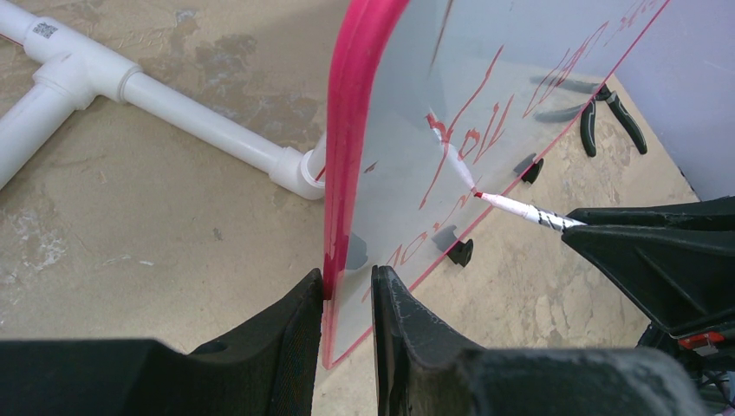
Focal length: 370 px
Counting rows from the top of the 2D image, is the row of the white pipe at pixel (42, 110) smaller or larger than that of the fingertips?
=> Smaller.
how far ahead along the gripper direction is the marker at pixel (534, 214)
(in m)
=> 0.069 m.
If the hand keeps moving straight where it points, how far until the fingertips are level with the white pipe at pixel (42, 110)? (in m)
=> 0.138 m.
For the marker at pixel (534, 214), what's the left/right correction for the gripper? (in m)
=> Right by 0.107 m.
